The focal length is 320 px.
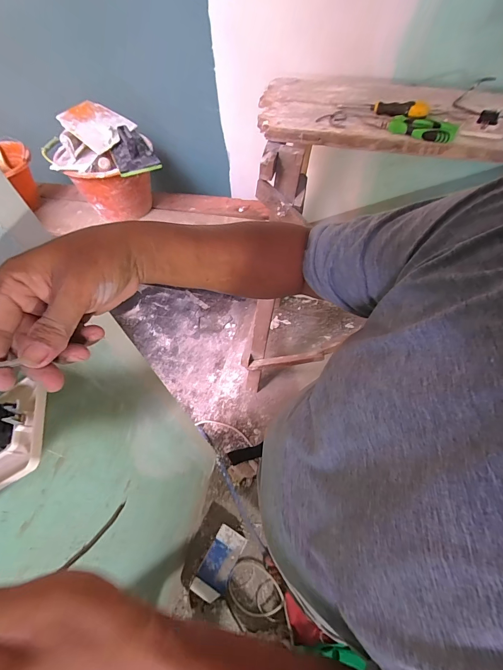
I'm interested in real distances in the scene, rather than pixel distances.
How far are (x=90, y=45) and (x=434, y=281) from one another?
159.6 centimetres

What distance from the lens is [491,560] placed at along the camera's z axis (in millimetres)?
158

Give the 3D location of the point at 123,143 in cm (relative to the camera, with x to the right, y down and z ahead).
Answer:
(-37.1, -55.4, 91.6)

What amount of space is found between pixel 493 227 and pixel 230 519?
1.351m

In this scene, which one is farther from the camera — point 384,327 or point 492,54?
point 492,54

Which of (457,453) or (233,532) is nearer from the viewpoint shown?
(457,453)

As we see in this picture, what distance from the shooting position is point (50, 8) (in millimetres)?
1080

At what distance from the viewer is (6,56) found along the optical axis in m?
1.301

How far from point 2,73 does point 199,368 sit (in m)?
1.601

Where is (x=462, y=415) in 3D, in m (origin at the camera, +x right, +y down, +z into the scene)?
(0.128, 0.049, 0.192)

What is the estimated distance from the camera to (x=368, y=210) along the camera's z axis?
1218mm

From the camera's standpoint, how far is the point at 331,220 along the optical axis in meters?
1.313

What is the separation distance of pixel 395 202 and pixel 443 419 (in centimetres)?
118.7

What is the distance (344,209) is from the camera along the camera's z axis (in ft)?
4.094

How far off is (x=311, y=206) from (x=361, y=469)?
1167 mm

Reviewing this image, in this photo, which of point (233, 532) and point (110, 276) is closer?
point (110, 276)

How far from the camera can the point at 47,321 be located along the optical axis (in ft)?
0.750

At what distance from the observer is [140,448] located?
0.603m

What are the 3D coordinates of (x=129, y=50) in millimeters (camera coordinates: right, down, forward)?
(-440, -1028, 1143)

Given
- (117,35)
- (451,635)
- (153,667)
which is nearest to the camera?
(451,635)

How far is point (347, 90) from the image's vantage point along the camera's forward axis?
30.01 inches

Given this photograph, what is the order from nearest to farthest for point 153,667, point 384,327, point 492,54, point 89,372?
point 153,667, point 384,327, point 89,372, point 492,54

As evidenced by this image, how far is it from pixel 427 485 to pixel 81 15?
1.615 meters
